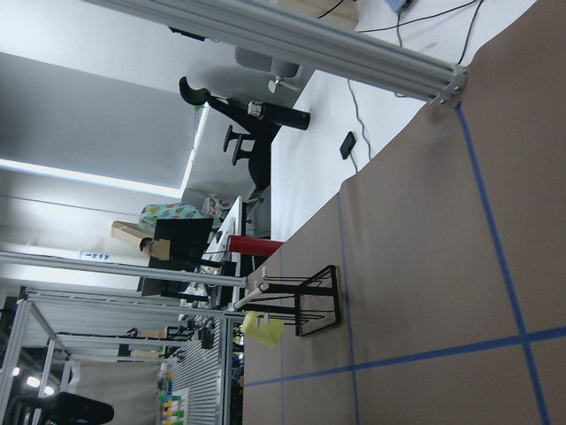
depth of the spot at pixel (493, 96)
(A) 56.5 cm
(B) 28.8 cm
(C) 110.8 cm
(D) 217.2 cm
A
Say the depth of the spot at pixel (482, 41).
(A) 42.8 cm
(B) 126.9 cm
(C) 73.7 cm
C
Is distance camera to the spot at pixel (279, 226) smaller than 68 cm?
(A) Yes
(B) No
B
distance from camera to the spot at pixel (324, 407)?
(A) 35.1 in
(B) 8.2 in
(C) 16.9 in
A
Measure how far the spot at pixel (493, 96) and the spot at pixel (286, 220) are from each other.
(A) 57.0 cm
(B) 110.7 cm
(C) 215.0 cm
B
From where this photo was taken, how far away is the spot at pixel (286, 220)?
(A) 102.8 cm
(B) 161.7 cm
B
